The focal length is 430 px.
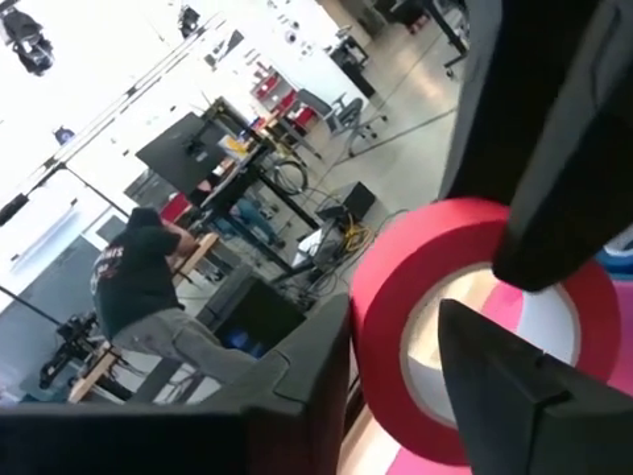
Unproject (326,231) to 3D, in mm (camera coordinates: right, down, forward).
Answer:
(85, -46, 3323)

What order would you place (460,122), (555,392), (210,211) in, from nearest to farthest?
1. (555,392)
2. (460,122)
3. (210,211)

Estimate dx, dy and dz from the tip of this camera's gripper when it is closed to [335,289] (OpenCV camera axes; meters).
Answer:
(0.114, 0.328, 2.751)

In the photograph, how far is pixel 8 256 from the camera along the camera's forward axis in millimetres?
3490

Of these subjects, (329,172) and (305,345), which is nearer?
(305,345)

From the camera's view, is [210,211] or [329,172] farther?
[329,172]

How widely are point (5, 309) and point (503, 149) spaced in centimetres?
389.5

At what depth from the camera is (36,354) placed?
126.79 inches

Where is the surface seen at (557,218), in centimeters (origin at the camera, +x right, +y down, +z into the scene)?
(4.4, -0.4, 7.4)

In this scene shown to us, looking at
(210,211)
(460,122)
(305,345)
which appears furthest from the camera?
(210,211)

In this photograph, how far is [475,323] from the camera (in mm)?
86

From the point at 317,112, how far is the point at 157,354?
342.5 centimetres

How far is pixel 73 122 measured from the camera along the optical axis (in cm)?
389.2

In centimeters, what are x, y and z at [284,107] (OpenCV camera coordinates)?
(-34.1, -142.2, 474.6)

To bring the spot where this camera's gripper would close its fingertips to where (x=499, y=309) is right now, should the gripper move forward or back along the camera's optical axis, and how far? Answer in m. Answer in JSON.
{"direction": "forward", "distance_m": 0.204}

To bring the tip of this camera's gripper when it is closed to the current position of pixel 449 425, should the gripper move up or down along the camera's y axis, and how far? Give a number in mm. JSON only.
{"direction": "down", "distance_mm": 24}

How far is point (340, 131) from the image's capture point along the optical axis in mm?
4949

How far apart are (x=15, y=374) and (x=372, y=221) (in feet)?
9.13

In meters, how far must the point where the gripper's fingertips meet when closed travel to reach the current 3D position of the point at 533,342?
0.04

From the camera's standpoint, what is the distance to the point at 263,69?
15.367ft

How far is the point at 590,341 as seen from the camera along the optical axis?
0.312 feet

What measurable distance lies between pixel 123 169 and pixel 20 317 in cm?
144.2

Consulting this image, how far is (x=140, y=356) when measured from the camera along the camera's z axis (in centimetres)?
290.0

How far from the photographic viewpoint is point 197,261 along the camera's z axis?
108.16 inches

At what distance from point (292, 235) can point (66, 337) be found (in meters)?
1.75

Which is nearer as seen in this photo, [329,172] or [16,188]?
[16,188]

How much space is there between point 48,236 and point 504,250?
162.38 inches
